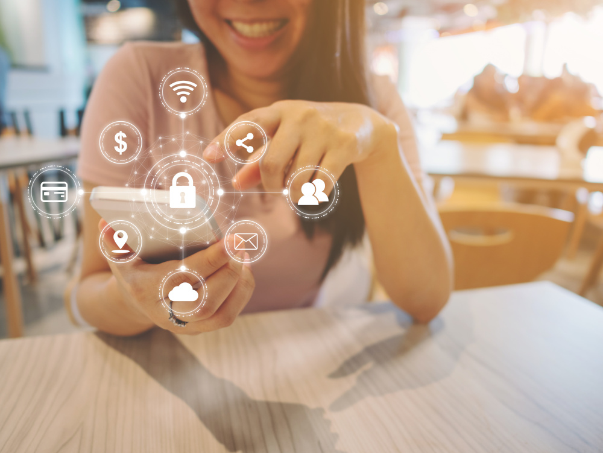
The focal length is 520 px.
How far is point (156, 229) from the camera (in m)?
0.329
